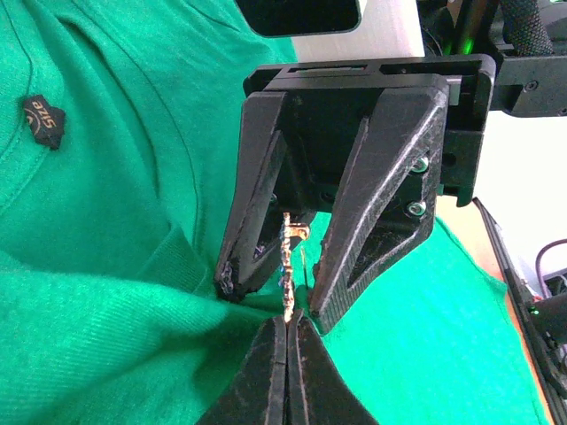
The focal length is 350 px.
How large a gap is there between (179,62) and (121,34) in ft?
0.116

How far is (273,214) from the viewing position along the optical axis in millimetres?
148

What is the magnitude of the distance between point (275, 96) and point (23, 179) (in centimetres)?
9.0

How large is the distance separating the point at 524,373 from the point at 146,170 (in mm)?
434

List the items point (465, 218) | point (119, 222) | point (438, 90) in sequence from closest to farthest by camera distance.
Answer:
point (438, 90)
point (119, 222)
point (465, 218)

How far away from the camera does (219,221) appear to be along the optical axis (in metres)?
0.166

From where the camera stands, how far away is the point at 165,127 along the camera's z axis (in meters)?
0.172

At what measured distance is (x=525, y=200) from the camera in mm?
728

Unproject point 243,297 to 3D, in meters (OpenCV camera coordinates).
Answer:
(-0.013, 0.029, 0.119)

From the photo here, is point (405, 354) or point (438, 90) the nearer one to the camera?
point (438, 90)

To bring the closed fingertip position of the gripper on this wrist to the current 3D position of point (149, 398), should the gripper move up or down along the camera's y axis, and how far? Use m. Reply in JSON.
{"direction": "down", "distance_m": 0.021}

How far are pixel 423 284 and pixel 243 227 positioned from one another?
0.775 ft

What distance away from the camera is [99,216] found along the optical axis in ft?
0.402

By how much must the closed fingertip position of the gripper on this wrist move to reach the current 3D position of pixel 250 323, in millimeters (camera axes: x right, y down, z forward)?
(-13, 8, 40)

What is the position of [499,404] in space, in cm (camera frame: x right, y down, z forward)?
(18.2, 15.9, 28.6)

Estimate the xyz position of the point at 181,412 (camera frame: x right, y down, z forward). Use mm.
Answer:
(-31, 63, 108)

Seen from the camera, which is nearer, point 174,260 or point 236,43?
point 174,260

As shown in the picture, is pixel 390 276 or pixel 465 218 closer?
pixel 390 276

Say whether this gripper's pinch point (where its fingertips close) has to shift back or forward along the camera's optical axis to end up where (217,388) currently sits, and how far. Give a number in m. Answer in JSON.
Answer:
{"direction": "forward", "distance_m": 0.026}

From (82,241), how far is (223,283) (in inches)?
1.96

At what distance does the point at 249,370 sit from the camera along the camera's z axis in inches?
2.59

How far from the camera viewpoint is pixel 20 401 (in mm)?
82

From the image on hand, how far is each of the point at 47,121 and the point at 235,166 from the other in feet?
0.310

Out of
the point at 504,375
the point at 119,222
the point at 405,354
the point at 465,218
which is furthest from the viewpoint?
the point at 465,218

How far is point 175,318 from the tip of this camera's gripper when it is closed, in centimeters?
3.3

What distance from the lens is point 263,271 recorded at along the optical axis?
133 mm

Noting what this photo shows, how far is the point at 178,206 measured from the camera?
15.2 cm
